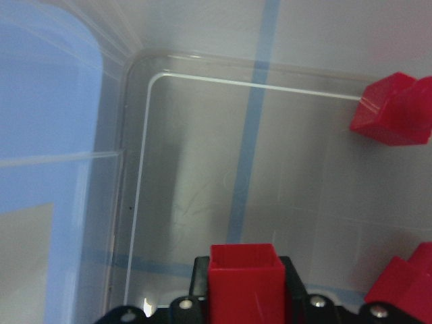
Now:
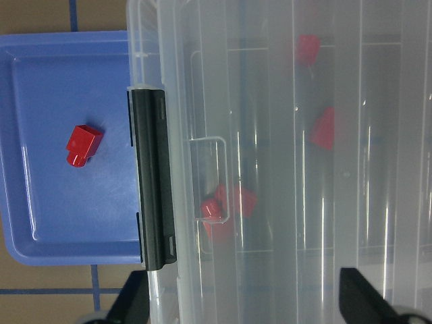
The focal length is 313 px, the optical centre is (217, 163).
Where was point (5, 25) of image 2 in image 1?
out of view
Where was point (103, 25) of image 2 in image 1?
out of view
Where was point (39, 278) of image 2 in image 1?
out of view
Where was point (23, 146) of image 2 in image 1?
out of view
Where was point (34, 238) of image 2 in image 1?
out of view
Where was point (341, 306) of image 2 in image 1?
on the gripper
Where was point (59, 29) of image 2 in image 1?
out of view
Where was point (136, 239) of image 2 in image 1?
out of view
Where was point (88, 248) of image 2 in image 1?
out of view
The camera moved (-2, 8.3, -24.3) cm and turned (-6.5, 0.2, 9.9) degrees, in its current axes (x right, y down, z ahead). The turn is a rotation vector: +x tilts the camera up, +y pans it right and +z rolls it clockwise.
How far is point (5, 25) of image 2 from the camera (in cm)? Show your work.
Same point in image 1: out of view, so can't triangulate
Estimated depth ≈ 44.4 cm
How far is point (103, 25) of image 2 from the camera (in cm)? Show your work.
Same point in image 1: out of view, so can't triangulate
Estimated depth ≈ 44.3 cm
